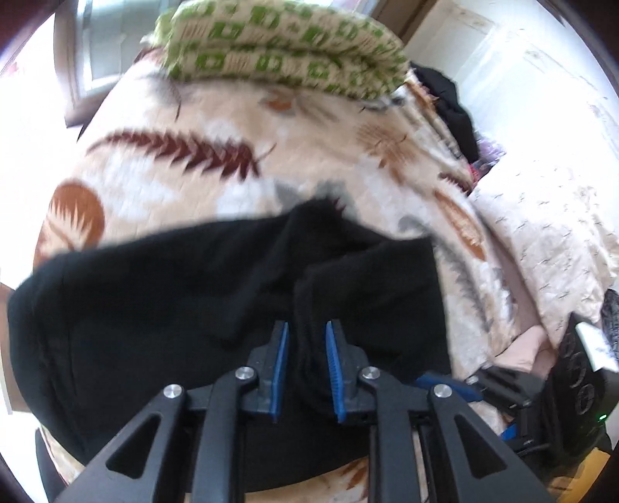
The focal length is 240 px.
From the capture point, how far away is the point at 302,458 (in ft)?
0.398

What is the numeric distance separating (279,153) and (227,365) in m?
0.221

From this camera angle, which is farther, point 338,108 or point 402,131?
point 402,131

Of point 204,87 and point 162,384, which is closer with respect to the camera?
point 162,384

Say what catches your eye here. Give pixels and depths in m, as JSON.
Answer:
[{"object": "black pants", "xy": [193, 301], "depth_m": 0.142}, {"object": "leaf-print bed cover", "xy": [217, 128], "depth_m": 0.227}]

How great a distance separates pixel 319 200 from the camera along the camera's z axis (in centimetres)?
19.6

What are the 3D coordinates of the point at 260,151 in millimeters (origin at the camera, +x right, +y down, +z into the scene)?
(-50, -126, 238)

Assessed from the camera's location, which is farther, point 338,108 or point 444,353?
point 338,108

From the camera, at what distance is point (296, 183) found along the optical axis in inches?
9.38

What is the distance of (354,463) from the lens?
141 mm

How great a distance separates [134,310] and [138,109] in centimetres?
27.7

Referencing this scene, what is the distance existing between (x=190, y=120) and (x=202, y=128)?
24 mm

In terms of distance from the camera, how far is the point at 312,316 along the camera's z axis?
16.0 centimetres

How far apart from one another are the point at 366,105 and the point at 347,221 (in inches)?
14.32

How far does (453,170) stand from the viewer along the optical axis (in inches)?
15.88

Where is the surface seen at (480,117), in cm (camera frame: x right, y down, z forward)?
(65.8, -55.5, 57.6)

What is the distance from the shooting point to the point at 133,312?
0.119 meters

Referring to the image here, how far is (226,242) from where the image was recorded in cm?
15.9
